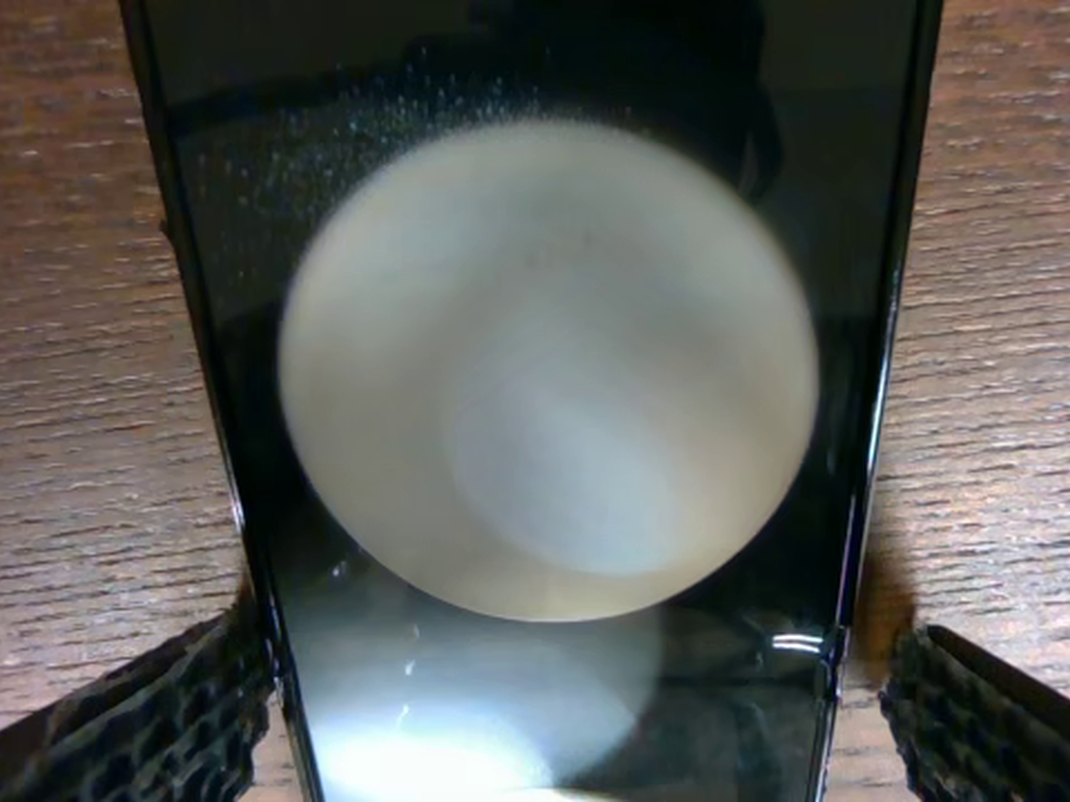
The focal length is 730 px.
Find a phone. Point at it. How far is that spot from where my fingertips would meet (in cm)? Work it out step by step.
Where the fingertips would meet: at (589, 658), depth ~ 9.5 cm
Phone: at (663, 702), depth ~ 9.8 cm
Forward = object depth - fingertip depth = 9.8 - 9.5 = 0.3 cm
Right of the fingertips ~ 1.0 cm
Down from the fingertips ~ 0.7 cm
Straight-line distance = sqrt(forward**2 + right**2 + down**2) = sqrt(0.3**2 + 1.0**2 + 0.7**2) = 1.3 cm
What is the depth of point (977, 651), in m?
0.08
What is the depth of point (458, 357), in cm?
7.5
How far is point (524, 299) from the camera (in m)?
0.07
